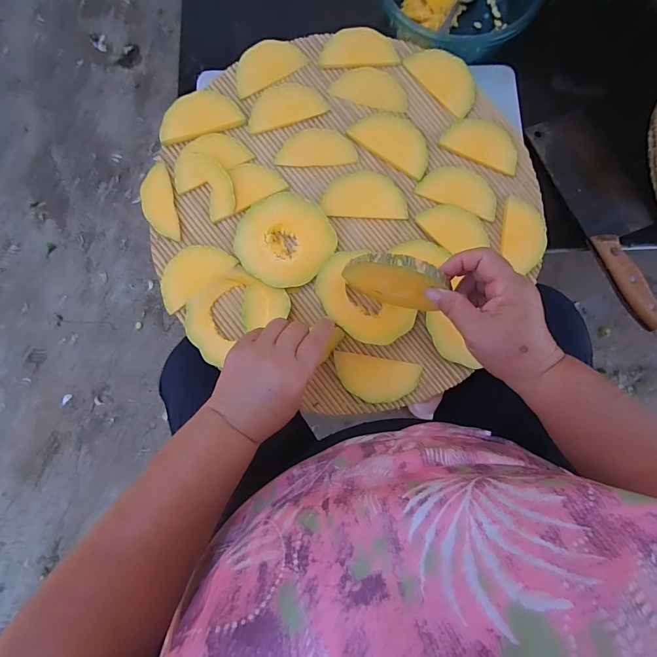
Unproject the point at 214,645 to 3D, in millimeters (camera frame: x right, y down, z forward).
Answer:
(-50, 139, 166)

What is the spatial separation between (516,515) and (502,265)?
186mm

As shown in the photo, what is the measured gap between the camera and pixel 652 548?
180 millimetres

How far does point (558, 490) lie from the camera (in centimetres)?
20.8

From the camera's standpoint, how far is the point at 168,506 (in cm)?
27.4

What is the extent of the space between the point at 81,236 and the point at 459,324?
3.401 ft

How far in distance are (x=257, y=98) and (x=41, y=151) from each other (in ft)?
3.00

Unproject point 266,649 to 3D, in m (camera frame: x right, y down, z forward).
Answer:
(-0.027, 0.139, 0.165)

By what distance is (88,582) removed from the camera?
25.4 centimetres

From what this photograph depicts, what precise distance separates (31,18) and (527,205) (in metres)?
1.46

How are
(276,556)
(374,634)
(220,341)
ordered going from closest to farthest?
1. (374,634)
2. (276,556)
3. (220,341)

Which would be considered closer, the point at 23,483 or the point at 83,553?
the point at 83,553

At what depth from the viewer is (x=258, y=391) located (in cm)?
31.3

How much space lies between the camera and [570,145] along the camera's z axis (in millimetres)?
528

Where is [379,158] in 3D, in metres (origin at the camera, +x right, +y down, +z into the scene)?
(0.060, -0.201, 0.449)

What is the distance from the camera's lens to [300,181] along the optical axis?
1.452 ft

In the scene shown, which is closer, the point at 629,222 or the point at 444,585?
the point at 444,585

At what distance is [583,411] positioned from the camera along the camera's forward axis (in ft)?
0.92

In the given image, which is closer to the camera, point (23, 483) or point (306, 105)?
point (306, 105)

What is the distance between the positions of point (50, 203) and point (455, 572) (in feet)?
3.99

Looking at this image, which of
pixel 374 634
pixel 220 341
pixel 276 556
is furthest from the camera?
pixel 220 341

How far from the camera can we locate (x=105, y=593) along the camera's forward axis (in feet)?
0.82

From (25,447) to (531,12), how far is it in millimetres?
1263
